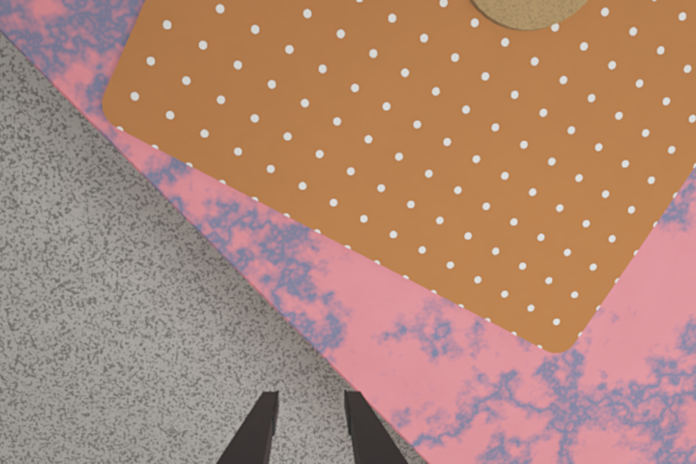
Align with pixel (x=464, y=374): left or right? -> right
How far does the TCP still need to travel forward to reach the level of pixel (x=631, y=138) in cm? Just the number. -> 14.3
Relative to the gripper, how far over to the left or right is pixel (x=631, y=138) in cm? Just the number. Use signs: + is right. -> 21.2
Would pixel (x=464, y=374) remain out ahead of the end effector after it moves 11 centimetres forward? Write 1 for yes and 0 for no. -> 1
Distance between end-effector fingertips and pixel (x=528, y=318) in cm? Just the number. -> 21.8
Give the vertical distance between the gripper's pointing direction and pixel (x=631, y=138) in the hand-mounted camera view. Give it in cm. Just the number. Use signs: + is up. -> 10.6
